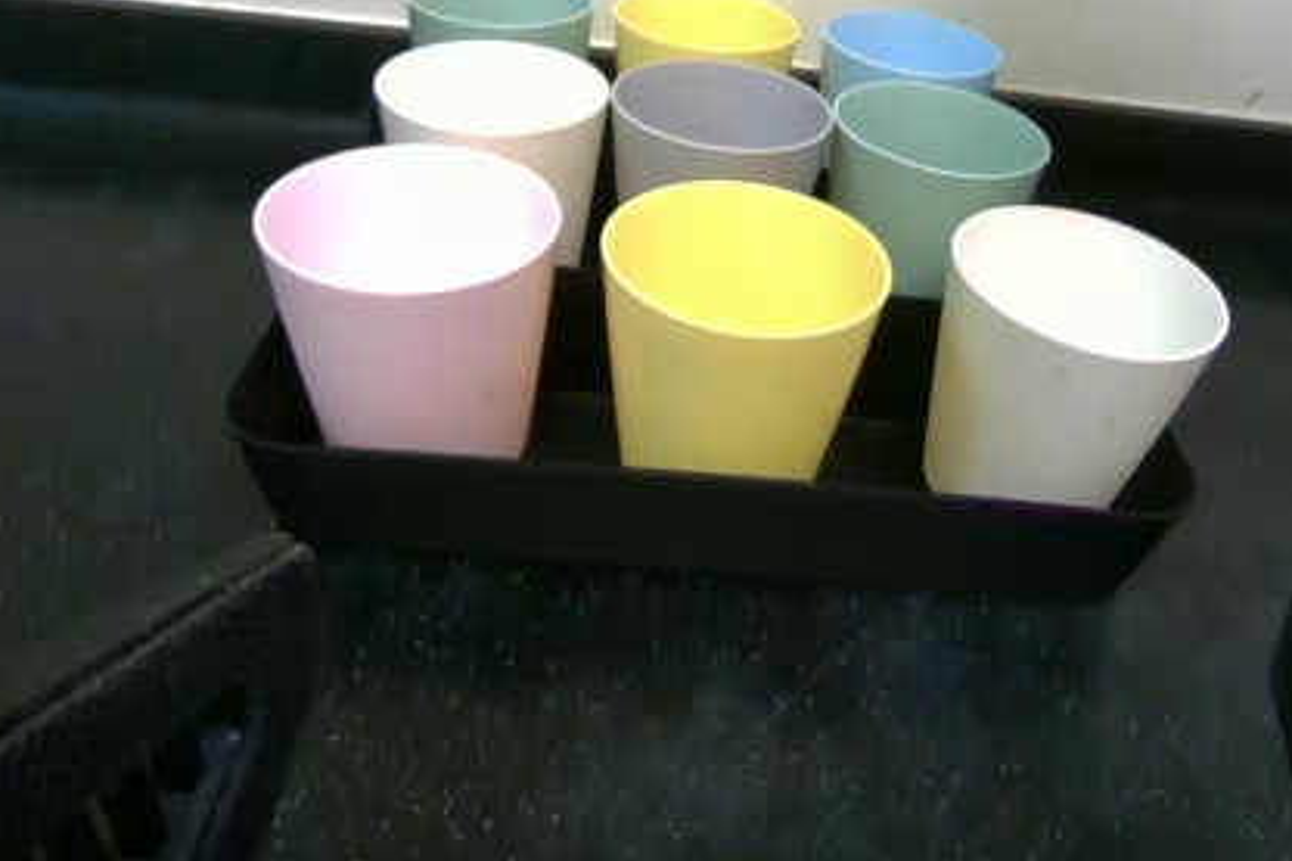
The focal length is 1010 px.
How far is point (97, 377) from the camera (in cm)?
32.6
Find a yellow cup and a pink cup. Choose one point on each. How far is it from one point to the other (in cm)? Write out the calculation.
Yellow cup: at (750, 271), depth ~ 30.6 cm
Pink cup: at (405, 228), depth ~ 29.0 cm
Offset in the image plane ~ 10.0 cm
Depth offset = 30.6 - 29.0 = 1.6 cm
Straight-line distance = sqrt(offset in the image plane**2 + depth offset**2) = sqrt(10.0**2 + 1.6**2) = 10.1 cm
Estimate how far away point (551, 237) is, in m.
0.263
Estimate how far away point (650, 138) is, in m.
0.327
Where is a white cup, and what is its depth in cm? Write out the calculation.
Position in the image: (1088, 315)
Edges: (1059, 502), (1100, 219)
Size in pixels = sqrt((1100 - 1059)**2 + (502 - 219)**2) = 286 px
Real size ~ 8.5 cm
Depth = focal length * real size / size in pixels = 1010 * 8.5 / 286 = 30.0 cm
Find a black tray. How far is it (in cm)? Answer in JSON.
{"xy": [852, 526], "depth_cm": 27.6}
